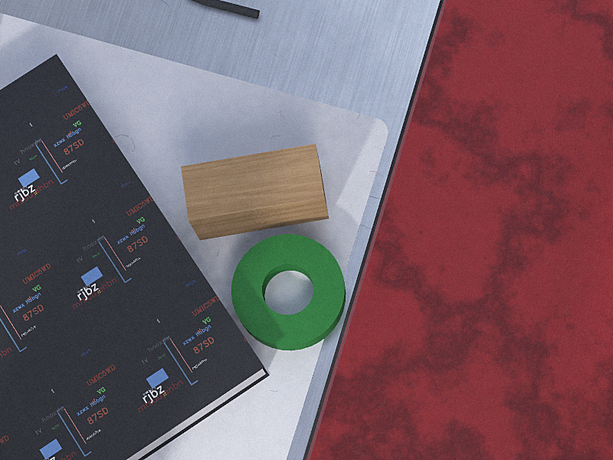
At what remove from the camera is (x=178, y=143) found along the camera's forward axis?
3.192 ft

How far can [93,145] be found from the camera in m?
0.939

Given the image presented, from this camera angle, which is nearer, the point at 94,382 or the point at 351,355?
the point at 94,382

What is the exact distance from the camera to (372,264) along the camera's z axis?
5.421 ft

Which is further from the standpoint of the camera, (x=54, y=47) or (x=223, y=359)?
(x=54, y=47)

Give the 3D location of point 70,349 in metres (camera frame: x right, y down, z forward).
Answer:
(-0.143, 0.073, 0.909)

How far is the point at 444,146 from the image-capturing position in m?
1.679

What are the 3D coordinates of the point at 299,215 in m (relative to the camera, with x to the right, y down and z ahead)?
(-0.004, -0.009, 0.934)

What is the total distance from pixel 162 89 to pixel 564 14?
32.90 inches

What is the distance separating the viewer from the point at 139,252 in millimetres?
921

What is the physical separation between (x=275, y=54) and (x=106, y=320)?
0.211 m

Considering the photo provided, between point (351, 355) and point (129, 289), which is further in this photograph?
point (351, 355)

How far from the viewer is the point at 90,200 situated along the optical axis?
93.0 cm

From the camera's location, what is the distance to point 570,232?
164.6 centimetres

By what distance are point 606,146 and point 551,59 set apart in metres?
0.119

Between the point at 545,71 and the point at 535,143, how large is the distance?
0.086 meters

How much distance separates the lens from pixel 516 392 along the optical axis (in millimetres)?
1609
